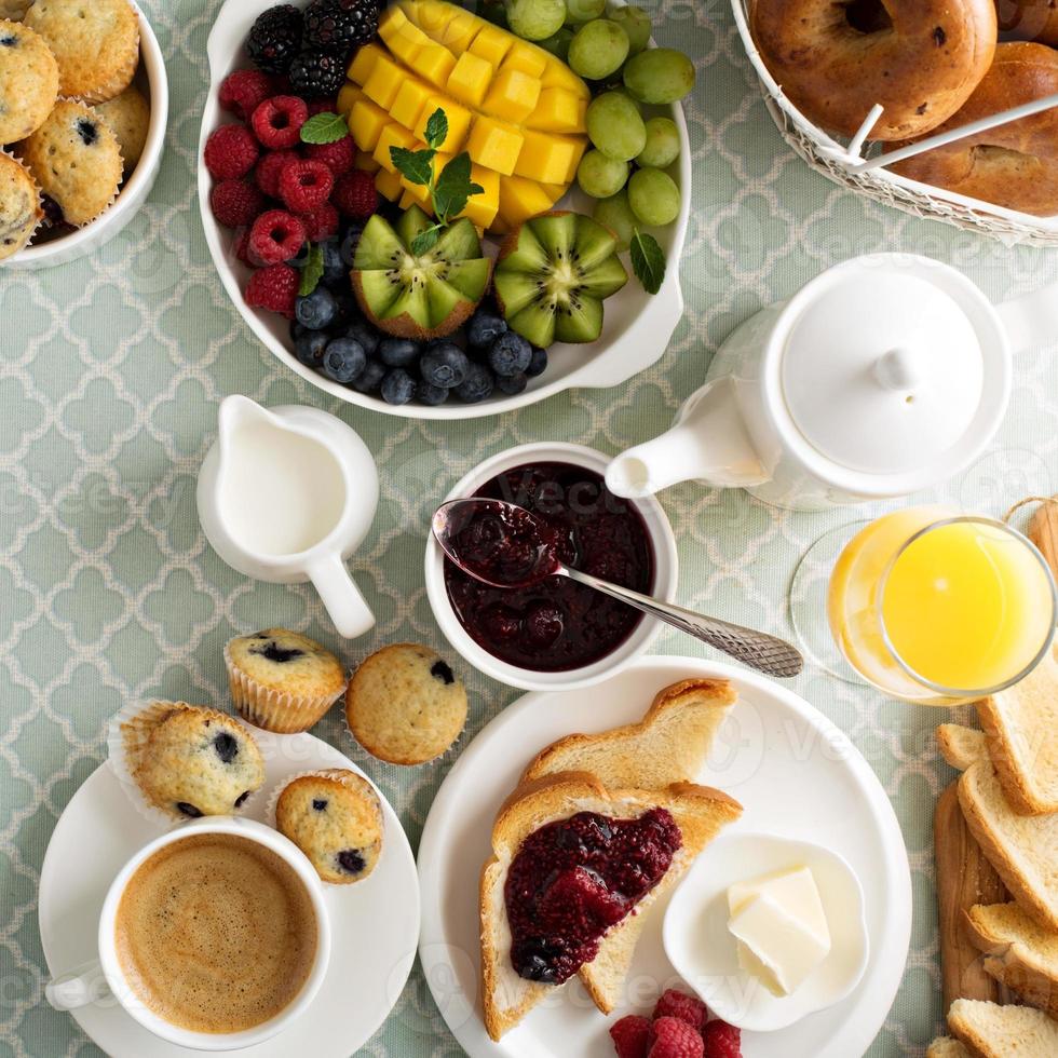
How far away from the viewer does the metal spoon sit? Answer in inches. 24.5 inches
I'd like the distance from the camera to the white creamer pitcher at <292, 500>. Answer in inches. 25.1 inches
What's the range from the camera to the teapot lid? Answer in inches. 21.4 inches
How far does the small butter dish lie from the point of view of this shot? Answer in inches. 26.1 inches
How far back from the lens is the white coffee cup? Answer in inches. 24.0 inches
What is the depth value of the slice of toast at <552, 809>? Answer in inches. 25.7 inches
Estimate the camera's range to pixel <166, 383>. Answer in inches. 26.7 inches
